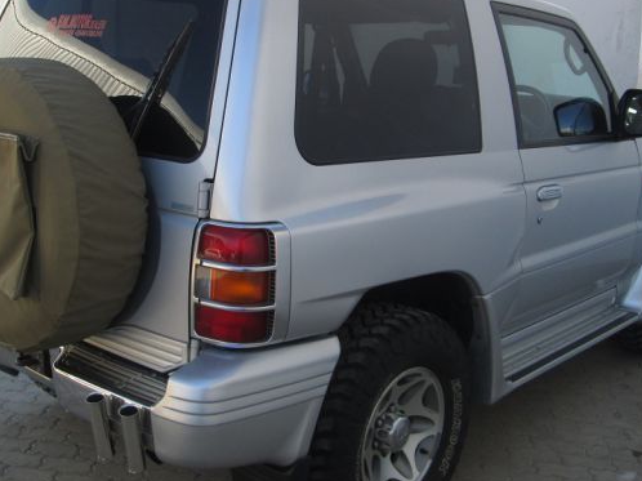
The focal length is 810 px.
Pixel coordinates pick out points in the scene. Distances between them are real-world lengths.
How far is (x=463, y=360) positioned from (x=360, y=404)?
59 cm

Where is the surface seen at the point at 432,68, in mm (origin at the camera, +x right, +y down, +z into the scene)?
(405, -624, 2927)

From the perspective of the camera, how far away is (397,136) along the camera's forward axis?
2.74 meters

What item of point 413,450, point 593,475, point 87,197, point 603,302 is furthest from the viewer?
point 603,302

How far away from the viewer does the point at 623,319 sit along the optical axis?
4.18m

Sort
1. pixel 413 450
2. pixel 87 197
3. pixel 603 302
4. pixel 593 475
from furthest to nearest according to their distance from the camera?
pixel 603 302
pixel 593 475
pixel 413 450
pixel 87 197

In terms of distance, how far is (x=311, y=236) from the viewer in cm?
236

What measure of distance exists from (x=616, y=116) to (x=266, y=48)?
2.18 meters

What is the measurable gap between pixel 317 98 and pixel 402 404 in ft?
3.73

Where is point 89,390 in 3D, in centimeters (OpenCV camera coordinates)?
(-70, 45, 246)

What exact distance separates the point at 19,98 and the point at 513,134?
73.1 inches

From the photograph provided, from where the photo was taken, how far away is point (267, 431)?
7.77ft

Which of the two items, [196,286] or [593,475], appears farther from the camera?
[593,475]

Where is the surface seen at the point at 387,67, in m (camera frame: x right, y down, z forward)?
(0.23, -0.59, 2.77)

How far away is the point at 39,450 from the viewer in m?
3.56

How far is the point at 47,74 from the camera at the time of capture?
2365 mm

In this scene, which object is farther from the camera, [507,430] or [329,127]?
[507,430]

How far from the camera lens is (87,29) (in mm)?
2794

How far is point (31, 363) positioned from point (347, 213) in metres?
1.24

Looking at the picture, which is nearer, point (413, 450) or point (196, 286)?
point (196, 286)

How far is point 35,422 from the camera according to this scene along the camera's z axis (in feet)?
12.5

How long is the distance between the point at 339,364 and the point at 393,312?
0.28 m

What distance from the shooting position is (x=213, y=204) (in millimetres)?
2307
